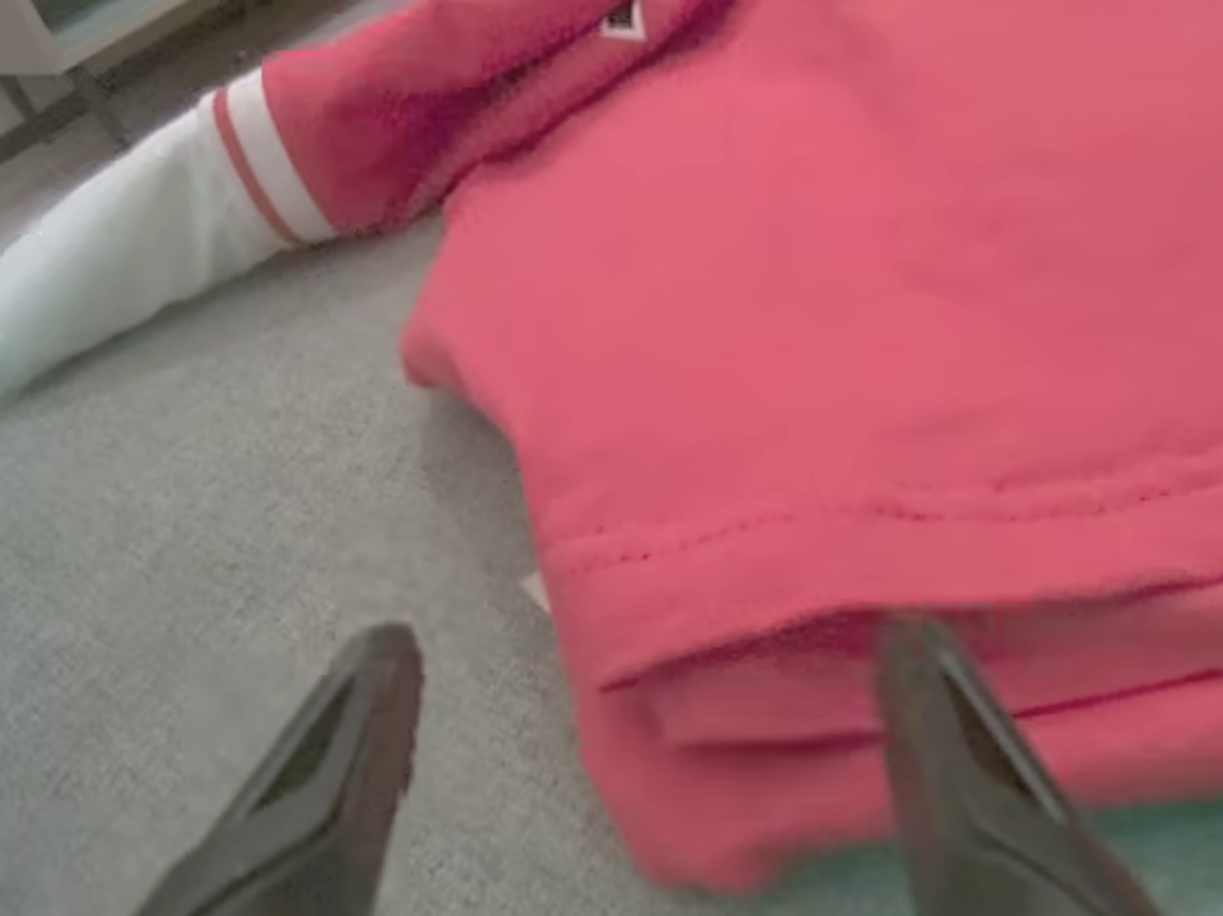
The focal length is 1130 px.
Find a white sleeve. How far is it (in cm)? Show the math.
Pixel: (154, 235)
Endpoints: (55, 209), (120, 330)
Apparent size = sqrt((120 - 55)^2 + (330 - 209)^2) = 137 px
True size: about 3.3 cm
Depth = focal length * true size / apparent size = 1130 * 3.3 / 137 = 27.2 cm
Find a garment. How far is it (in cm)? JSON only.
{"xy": [1072, 308], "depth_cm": 14.1}
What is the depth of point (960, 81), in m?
0.180
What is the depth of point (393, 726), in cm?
9.7
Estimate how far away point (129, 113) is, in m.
1.829
